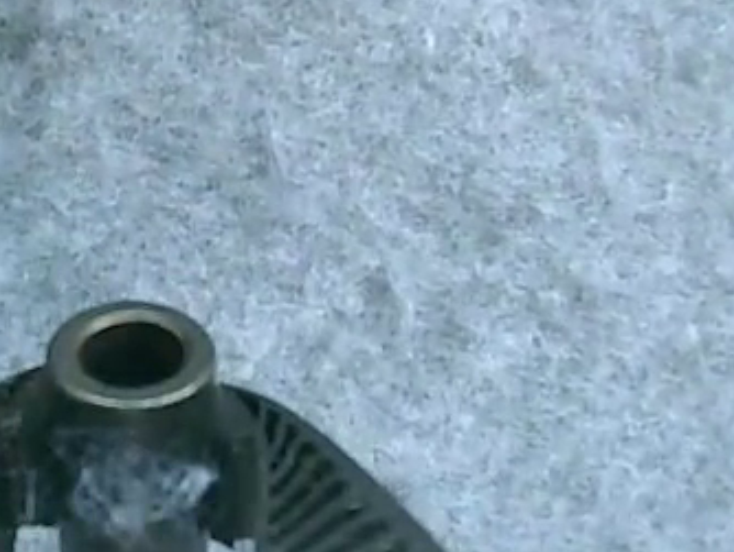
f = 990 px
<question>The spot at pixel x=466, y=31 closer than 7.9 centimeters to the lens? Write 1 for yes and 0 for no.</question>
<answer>0</answer>
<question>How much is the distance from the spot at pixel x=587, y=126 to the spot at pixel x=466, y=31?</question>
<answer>2.5 centimeters</answer>
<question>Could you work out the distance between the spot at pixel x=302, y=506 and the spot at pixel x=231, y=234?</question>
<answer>6.3 centimeters</answer>
